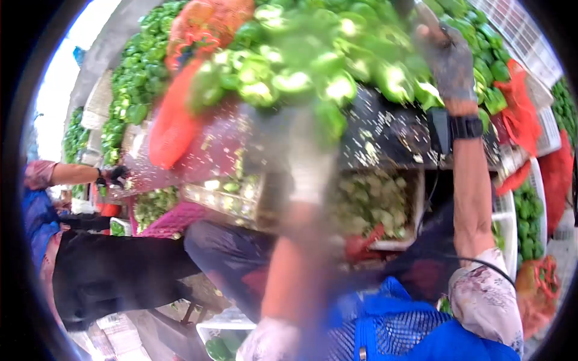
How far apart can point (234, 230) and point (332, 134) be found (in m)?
0.30

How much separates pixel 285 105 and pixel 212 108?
22.2cm

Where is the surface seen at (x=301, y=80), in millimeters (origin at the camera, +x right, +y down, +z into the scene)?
(-8, -243, 375)

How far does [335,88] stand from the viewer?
351 millimetres

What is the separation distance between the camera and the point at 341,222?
0.51 m

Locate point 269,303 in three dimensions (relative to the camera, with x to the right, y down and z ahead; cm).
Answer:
(-5.7, 18.9, 25.0)

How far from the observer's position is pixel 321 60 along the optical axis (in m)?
0.35

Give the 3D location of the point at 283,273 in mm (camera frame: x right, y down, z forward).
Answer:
(-36, 143, 278)

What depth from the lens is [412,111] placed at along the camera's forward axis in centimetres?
35.9

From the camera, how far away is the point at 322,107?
314mm

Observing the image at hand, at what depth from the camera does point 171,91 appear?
0.42 metres

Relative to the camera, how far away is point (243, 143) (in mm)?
428

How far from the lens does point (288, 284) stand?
26.5 centimetres

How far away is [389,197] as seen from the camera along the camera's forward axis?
508 millimetres
